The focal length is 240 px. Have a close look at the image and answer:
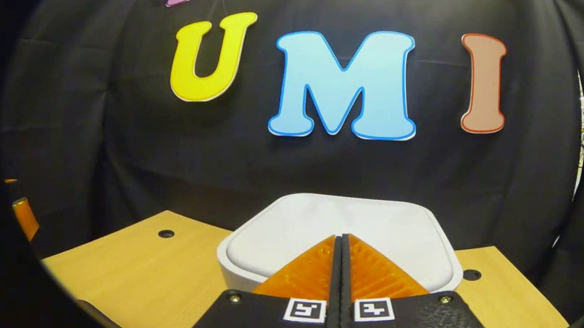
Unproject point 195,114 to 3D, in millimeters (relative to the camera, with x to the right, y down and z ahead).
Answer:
(-289, -152, 627)

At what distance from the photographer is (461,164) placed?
1.544 ft

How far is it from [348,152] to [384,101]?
15.6 centimetres

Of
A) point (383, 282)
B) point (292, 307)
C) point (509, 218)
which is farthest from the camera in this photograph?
point (509, 218)

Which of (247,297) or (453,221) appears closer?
(247,297)

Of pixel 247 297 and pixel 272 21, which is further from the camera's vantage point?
pixel 272 21

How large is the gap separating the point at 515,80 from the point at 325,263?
2.258 feet

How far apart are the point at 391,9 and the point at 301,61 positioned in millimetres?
282

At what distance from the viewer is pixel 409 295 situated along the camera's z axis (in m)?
0.079

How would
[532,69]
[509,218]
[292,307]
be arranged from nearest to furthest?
[292,307], [532,69], [509,218]

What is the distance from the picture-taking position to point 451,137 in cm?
45.5

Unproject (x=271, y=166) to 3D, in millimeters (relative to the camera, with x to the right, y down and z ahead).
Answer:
(-54, 7, 594)

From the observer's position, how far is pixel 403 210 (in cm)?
27.8

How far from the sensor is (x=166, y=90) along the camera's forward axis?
637 mm

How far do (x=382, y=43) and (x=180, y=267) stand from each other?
0.797m

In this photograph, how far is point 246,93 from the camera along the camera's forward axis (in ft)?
1.863

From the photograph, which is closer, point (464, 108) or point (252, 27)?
point (464, 108)

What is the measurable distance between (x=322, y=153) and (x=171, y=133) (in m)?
0.490

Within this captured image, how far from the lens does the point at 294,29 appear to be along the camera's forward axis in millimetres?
499

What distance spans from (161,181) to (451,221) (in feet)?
3.097

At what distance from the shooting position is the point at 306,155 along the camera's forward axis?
55.5cm

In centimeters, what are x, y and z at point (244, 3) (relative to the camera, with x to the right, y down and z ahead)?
(-18.0, -52.9, 53.1)

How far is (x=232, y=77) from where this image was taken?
1.842 feet
